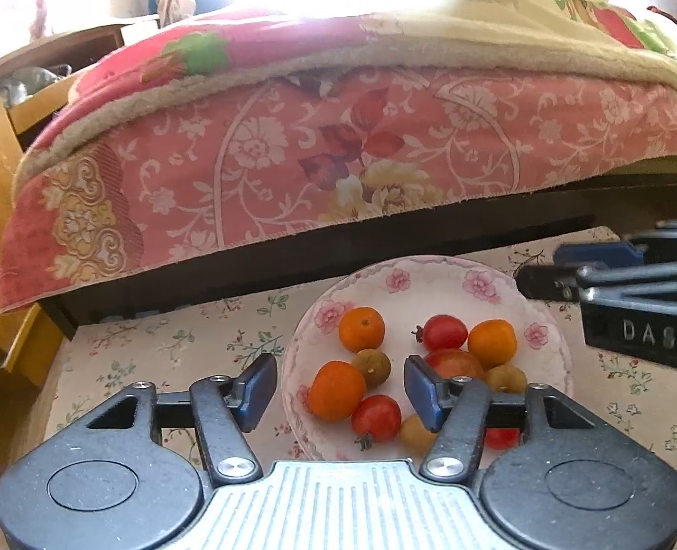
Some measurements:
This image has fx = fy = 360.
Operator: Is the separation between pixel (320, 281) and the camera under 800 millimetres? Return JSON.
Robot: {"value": true}
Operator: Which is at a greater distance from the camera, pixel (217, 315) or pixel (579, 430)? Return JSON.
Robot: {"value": "pixel (217, 315)"}
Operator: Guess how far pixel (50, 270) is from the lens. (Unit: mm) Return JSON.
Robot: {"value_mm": 249}
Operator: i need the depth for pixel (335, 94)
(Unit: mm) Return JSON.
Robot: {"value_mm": 238}
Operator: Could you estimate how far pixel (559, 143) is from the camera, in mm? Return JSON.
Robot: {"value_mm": 254}
